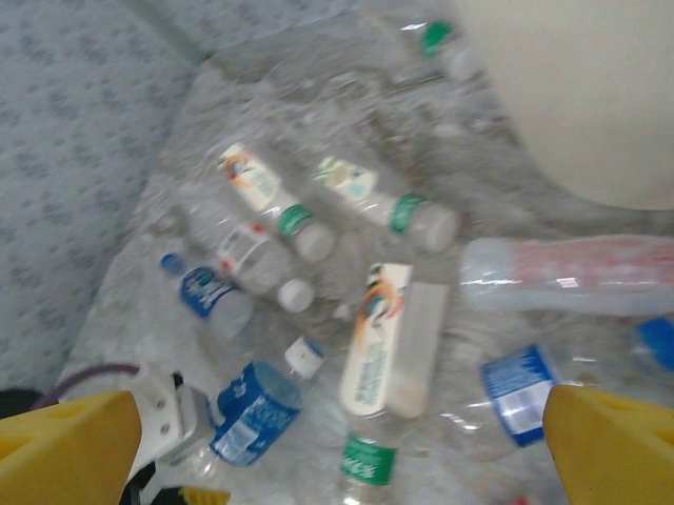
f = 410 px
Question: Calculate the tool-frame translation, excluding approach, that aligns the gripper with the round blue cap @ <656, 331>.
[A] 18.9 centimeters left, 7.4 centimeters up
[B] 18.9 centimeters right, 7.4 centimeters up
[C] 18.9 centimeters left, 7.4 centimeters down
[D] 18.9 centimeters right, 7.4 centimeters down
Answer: D

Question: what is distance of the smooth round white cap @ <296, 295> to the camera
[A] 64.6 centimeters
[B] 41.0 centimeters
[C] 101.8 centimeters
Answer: B

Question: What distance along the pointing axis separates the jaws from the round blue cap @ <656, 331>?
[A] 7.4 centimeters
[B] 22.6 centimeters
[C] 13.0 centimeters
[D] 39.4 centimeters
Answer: C

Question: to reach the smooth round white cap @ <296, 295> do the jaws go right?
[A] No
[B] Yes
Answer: A

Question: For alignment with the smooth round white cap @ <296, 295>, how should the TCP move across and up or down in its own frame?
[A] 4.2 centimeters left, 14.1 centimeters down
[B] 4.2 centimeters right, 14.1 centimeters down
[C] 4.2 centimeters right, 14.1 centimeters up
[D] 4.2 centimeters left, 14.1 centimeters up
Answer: A

